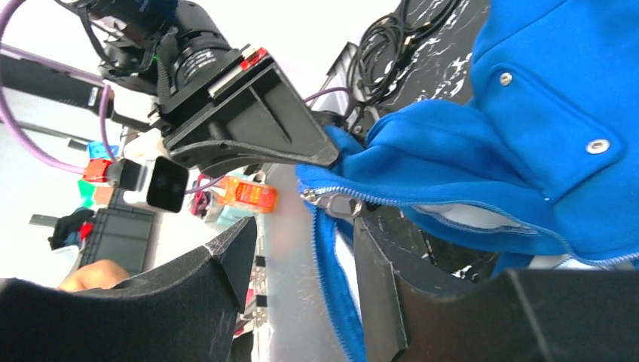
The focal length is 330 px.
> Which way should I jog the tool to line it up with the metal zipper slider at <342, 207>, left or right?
right
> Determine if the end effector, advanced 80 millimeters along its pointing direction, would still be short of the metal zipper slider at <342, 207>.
no
